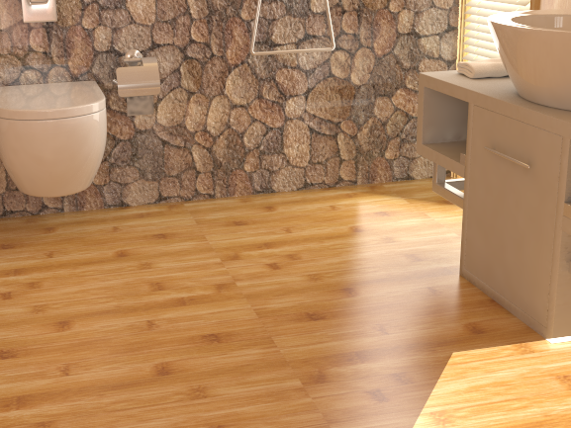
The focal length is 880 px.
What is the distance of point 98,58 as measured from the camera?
316 cm

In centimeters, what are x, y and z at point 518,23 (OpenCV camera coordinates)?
(65, -54, 254)

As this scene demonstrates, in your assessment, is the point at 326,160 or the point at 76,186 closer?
the point at 76,186

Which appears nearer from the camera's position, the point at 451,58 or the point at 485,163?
the point at 485,163

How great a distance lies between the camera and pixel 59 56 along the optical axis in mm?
3119

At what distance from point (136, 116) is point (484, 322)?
1532 mm

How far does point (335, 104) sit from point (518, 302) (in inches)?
52.2

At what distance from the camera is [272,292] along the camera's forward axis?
261 cm

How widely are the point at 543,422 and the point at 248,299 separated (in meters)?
0.91

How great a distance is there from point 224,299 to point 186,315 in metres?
0.15

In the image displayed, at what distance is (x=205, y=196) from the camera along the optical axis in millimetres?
3450

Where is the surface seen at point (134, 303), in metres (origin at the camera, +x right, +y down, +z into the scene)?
(-0.44, 0.26, 2.52)

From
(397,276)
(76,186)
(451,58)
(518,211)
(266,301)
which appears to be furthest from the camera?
(451,58)

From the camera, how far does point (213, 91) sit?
10.9 ft

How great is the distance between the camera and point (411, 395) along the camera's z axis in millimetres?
2047

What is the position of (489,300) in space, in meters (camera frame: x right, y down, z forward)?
(0.57, 0.24, 2.56)

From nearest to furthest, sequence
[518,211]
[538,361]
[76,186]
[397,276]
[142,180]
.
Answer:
[538,361]
[518,211]
[397,276]
[76,186]
[142,180]

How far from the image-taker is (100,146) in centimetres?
287

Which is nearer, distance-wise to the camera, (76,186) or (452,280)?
(452,280)

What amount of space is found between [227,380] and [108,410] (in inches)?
11.7

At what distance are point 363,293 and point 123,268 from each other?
77 centimetres

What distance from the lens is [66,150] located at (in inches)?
109

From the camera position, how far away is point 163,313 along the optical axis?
246 centimetres
